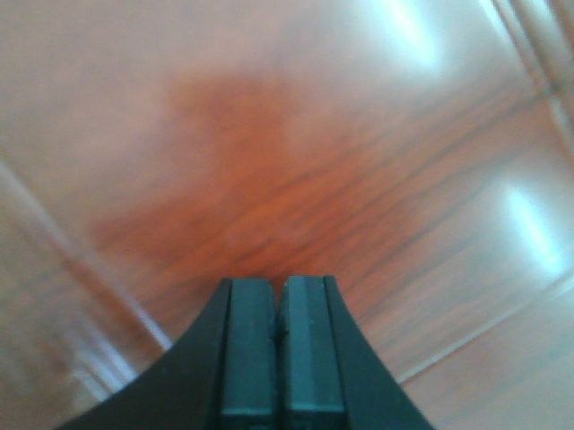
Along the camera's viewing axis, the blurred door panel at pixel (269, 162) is 12.6 cm out.
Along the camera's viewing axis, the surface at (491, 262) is 14.4 cm out.
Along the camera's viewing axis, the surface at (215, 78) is 11.9 cm out.
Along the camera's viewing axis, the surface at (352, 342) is 8.6 cm out.
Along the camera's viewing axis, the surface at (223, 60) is 11.8 cm out.
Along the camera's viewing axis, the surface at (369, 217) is 13.6 cm out.
